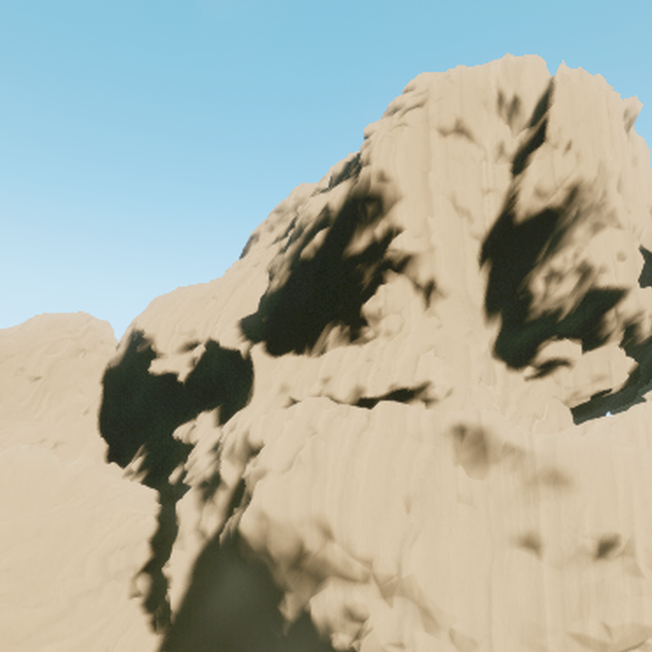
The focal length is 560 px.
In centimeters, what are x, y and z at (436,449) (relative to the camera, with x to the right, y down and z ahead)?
(459, 508, 2368)

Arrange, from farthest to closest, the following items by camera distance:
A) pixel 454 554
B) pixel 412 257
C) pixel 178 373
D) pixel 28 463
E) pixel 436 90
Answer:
pixel 178 373
pixel 28 463
pixel 436 90
pixel 412 257
pixel 454 554

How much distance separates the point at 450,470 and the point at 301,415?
23.7 ft

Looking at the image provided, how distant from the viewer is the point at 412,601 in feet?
70.1

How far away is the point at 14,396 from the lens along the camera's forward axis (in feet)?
153

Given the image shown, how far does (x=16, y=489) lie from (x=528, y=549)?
28.7 metres

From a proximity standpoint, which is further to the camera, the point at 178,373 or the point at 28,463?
the point at 178,373

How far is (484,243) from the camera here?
31353mm

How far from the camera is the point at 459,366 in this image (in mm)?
28640

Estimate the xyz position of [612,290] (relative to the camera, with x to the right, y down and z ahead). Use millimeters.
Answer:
(17966, -2258, 35577)

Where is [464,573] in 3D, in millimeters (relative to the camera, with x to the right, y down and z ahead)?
(5261, 9382, 21836)

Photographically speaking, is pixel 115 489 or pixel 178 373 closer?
pixel 115 489

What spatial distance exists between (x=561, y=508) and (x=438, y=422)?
5.67 metres

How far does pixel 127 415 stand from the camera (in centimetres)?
4749

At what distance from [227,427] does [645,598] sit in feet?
63.6

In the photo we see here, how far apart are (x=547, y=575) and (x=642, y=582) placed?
3.21m

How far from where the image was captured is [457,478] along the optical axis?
23394mm

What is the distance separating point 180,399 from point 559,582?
2835 cm

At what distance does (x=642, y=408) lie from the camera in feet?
92.7

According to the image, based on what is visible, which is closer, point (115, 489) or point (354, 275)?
point (354, 275)

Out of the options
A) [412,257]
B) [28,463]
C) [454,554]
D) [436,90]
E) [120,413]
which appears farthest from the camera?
[120,413]

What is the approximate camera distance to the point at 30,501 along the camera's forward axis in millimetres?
33385

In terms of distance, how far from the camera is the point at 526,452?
76.9ft
